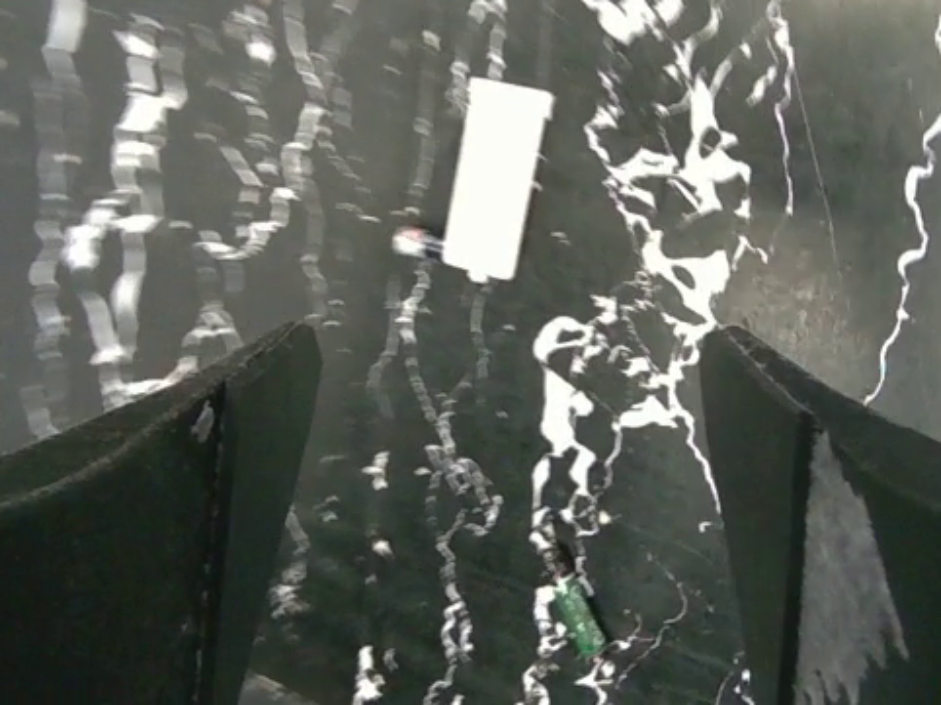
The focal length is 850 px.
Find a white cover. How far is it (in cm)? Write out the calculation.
Position in the image: (500, 176)
Edge pixels: (478, 281), (512, 84)
Span in pixels = √((512 − 478)² + (281 − 84)²) = 200 px
Real span ≈ 6.6 cm
Depth = focal length × real span ÷ span in pixels = 850 × 6.6 ÷ 200 = 28.1 cm
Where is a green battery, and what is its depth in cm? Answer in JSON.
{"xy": [574, 614], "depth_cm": 30.8}
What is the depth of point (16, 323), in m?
0.385
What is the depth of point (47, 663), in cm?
7.0
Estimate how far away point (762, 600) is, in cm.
11.5
